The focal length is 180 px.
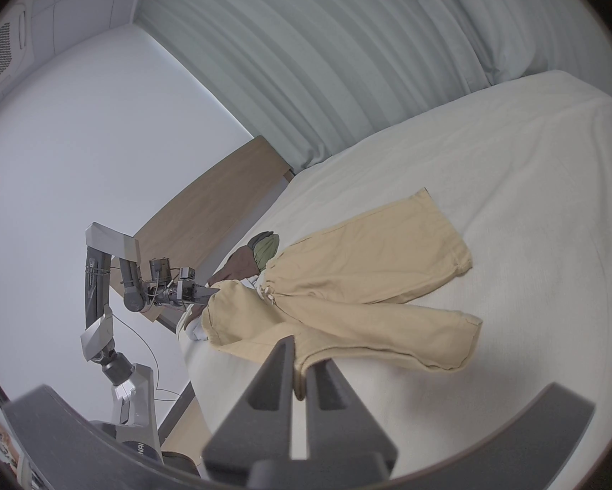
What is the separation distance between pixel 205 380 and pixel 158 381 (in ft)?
2.940

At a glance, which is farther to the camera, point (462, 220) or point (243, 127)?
point (243, 127)

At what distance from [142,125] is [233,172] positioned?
77.7 centimetres

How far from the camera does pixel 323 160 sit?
4.402ft

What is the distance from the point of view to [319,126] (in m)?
1.155

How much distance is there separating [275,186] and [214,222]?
22.46 inches

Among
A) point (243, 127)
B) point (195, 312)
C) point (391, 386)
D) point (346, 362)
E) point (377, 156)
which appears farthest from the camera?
point (243, 127)

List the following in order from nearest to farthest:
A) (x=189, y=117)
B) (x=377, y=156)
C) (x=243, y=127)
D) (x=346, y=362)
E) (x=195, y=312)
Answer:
(x=346, y=362)
(x=195, y=312)
(x=377, y=156)
(x=189, y=117)
(x=243, y=127)

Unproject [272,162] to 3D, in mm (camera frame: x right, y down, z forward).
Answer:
(-267, -670, 1406)

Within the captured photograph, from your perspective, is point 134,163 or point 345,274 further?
point 134,163

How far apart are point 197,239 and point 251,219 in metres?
0.394

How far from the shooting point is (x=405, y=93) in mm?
757

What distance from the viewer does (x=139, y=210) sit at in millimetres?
851

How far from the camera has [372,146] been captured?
2.818 feet

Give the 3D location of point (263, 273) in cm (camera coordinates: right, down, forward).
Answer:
(-14.2, 9.5, 60.6)

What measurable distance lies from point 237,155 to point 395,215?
4.159 ft

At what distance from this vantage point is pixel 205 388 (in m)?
0.342

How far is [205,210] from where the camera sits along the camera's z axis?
105.9cm

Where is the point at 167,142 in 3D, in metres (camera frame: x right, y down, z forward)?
(-0.947, -0.709, 0.973)

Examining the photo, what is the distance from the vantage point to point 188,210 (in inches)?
39.11

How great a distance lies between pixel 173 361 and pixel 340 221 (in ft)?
4.076

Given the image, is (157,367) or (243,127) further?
(243,127)

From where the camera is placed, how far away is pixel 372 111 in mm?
929
